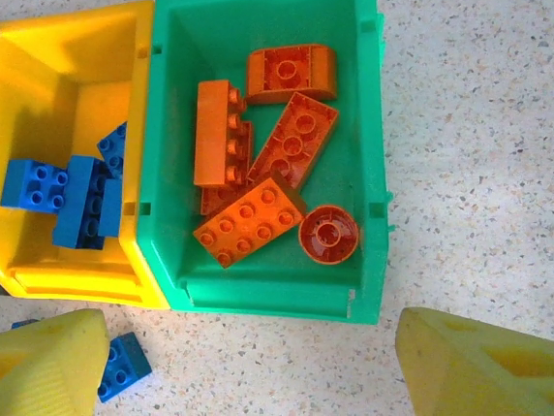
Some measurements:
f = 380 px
Measuring each object's horizontal distance from the right edge of the image, which is farther, the orange brick at [270, 208] or the blue lego at [34, 185]?
the blue lego
If someone looked at this image through the back of the sheet, on which side of the blue lego at [34, 185] would they see the orange brick at [270, 208], left or right?
left
